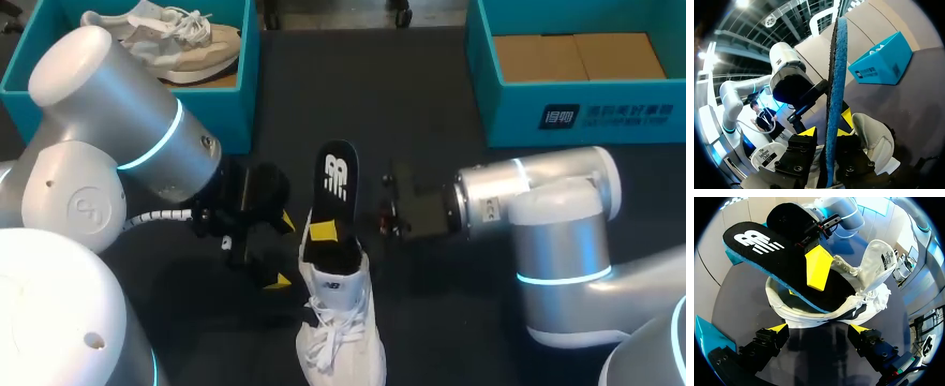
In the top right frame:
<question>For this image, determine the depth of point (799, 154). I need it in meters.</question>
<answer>Somewhere near 0.061 m.</answer>
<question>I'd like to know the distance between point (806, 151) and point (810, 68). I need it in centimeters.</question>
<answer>Roughly 155.4 cm in a straight line.</answer>
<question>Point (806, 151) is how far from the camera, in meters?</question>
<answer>0.065 m or so.</answer>
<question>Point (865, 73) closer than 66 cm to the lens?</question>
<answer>yes</answer>
